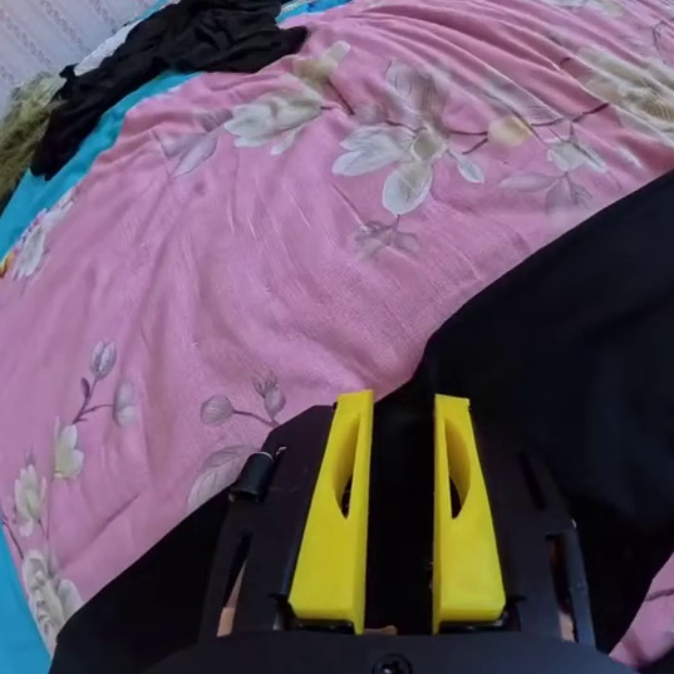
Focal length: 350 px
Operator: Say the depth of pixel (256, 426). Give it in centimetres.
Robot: 17.8cm.
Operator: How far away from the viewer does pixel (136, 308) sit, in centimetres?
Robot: 24.0cm.
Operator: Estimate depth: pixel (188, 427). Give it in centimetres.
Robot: 19.2cm.
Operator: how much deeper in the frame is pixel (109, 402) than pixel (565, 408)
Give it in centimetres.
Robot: 9.1cm.
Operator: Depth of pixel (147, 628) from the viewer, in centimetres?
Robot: 15.1cm.
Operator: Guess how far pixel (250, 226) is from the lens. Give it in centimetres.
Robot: 23.4cm.
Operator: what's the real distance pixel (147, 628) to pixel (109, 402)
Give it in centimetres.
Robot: 15.0cm.
